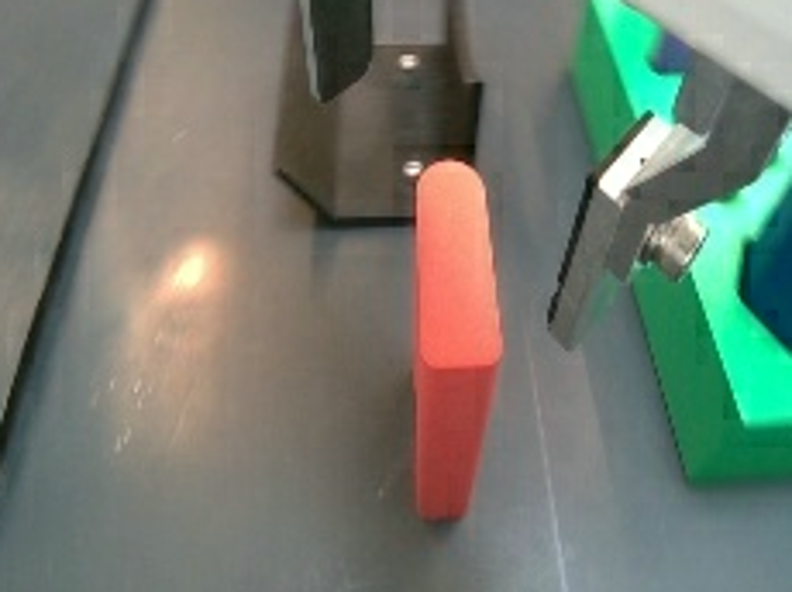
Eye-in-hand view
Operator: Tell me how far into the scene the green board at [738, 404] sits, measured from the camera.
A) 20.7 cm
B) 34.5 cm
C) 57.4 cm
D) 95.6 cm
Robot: A
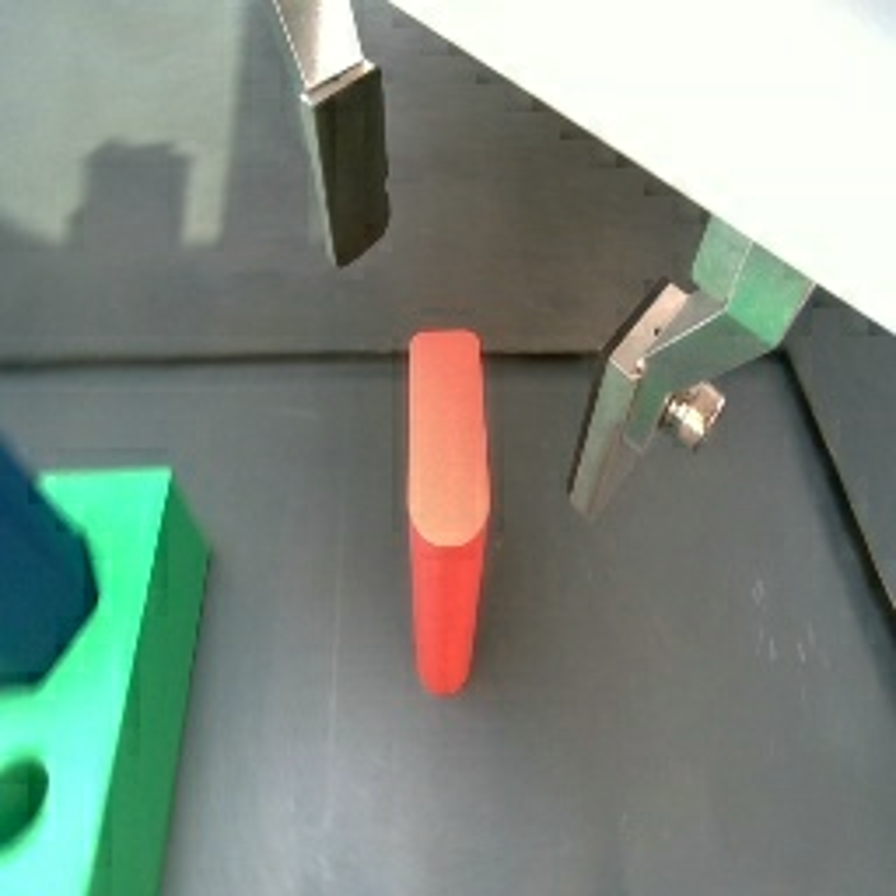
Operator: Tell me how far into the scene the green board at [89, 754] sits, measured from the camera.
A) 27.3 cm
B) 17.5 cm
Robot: B
